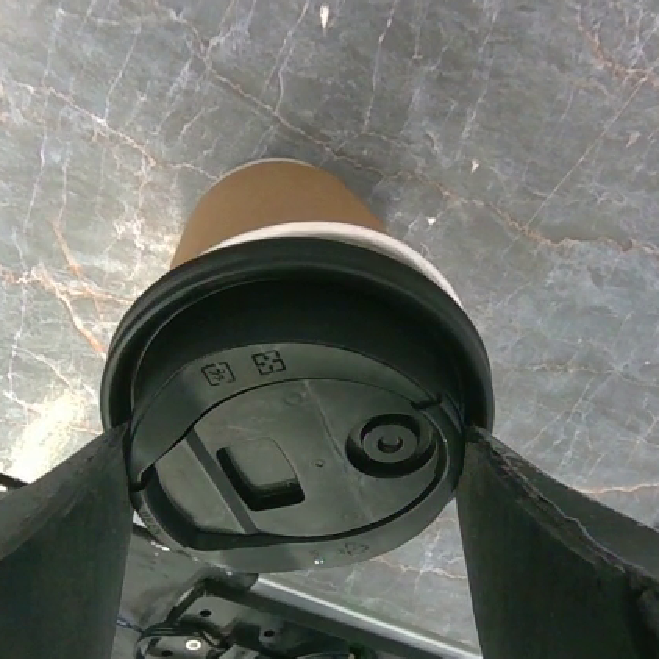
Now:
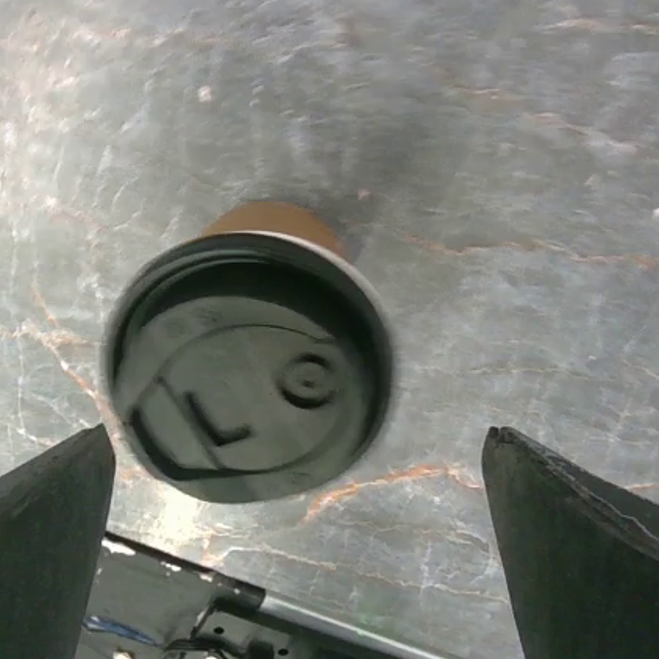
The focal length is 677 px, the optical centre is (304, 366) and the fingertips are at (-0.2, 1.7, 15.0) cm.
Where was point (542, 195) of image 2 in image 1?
[654, 194]
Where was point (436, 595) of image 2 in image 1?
[432, 579]
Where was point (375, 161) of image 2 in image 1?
[497, 131]
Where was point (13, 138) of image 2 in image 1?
[62, 30]
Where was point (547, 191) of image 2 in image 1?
out of view
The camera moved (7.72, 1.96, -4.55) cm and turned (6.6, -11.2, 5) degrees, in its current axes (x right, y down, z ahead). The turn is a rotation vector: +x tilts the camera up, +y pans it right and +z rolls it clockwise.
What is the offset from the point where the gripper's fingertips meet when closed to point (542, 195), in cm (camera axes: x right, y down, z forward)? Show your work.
Same point in image 1: (654, 194)
Lens distortion: small
With the camera's turn undone = (654, 194) rotated by (-6.6, 11.2, -5) degrees = (814, 220)
Shift in x = 814 − 542 = 272 px
Pixels from centre = 814 − 304 = 510 px
Depth = (focal length × move right − pixels from centre × move ahead) ÷ shift = (677 × 7.72 − 510 × (-4.55)) ÷ 272 = (5226.44 − (-2320.5)) ÷ 272 = 7546.94 ÷ 272 = 27.7 cm
Right of the camera = (x − centre x) × depth ÷ focal length = (542 − 304) × 27.7 ÷ 677 = 9.7 cm
Down from the camera = (y − centre y) × depth ÷ focal length = (195 − 366) × 27.7 ÷ 677 = -7.0 cm
From the fingertips = (right, down, depth) − fingertips = (9.7, -7.0, 27.7) − (-0.2, 1.7, 15.0) = (9.9, -8.7, 12.7) cm
Between the fingers? no
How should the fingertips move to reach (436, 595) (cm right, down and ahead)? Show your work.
Same point in image 1: (432, 579)
Lens distortion: small
With the camera's turn undone = (432, 579) rotated by (-6.6, 11.2, -5) degrees = (610, 666)
Shift in x = 610 − 436 = 174 px
Pixels from centre = 610 − 304 = 306 px
Depth = (focal length × move right − pixels from centre × move ahead) ÷ shift = (677 × 7.72 − 306 × (-4.55)) ÷ 174 = (5226.44 − (-1392.3)) ÷ 174 = 6618.74 ÷ 174 = 38.0 cm
Right of the camera = (x − centre x) × depth ÷ focal length = (436 − 304) × 38.0 ÷ 677 = 7.4 cm
Down from the camera = (y − centre y) × depth ÷ focal length = (595 − 366) × 38.0 ÷ 677 = 12.9 cm
From the fingertips = (right, down, depth) − fingertips = (7.4, 12.9, 38.0) − (-0.2, 1.7, 15.0) = (7.6, 11.2, 23.0) cm
Between the fingers? no
